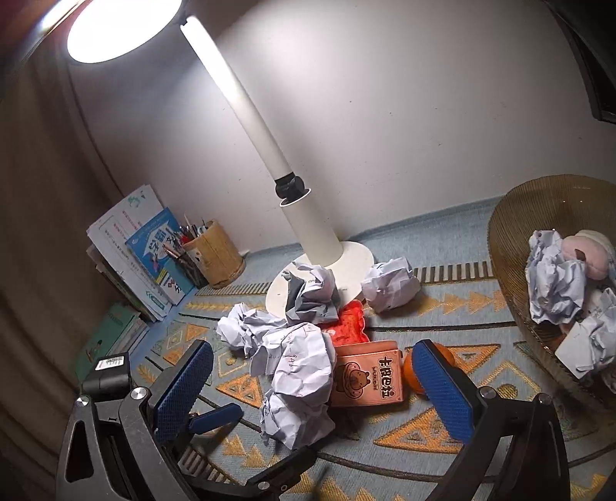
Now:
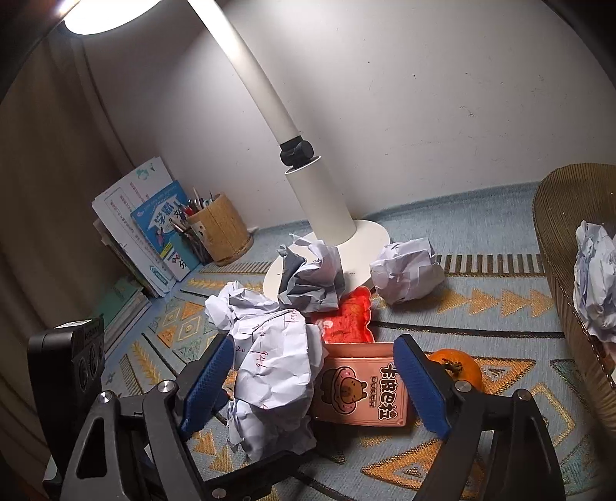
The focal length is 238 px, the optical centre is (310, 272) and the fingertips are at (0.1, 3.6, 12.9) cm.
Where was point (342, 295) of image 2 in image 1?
[340, 308]
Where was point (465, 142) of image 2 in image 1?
[434, 168]
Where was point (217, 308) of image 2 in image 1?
[230, 328]
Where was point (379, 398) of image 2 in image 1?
[380, 382]
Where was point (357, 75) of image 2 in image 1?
[340, 112]
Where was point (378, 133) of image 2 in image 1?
[359, 164]
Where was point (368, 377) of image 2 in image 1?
[369, 367]
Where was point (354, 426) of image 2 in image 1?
[363, 407]
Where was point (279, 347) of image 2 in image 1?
[304, 350]
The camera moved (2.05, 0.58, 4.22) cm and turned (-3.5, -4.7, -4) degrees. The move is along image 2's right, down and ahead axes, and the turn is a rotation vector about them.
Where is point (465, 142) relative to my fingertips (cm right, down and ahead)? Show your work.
Same point in image 1: (434, 168)
Lens distortion: too large to triangulate
Estimated depth ≈ 18.2 cm
Right of the camera ≈ 16.2 cm
Down from the camera ≈ -13.8 cm
From the fingertips = (right, down, depth) − fingertips = (16.2, -13.8, 18.2) − (0.1, 3.6, 12.9) = (16.1, -17.4, 5.3) cm
Between the fingers? no
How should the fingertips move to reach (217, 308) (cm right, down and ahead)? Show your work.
Same point in image 1: (230, 328)
Lens distortion: small
Corrected for the turn = (230, 328) rotated by (3.5, 4.7, 4) degrees = (249, 307)
Parallax in x = 249 − 217 = 32 px
Pixels from centre = 249 − 310 = -61 px
Depth = (focal length × move right − pixels from centre × move ahead) ÷ parallax = (238 × 2.05 − (-61) × 4.22) ÷ 32 = (487.9 − (-257.42)) ÷ 32 = 745.32 ÷ 32 = 23.3 cm
Right of the camera ≈ -9.8 cm
Down from the camera ≈ 3.8 cm
From the fingertips = (right, down, depth) − fingertips = (-9.8, 3.8, 23.3) − (0.1, 3.6, 12.9) = (-9.9, 0.2, 10.4) cm
Between the fingers? no
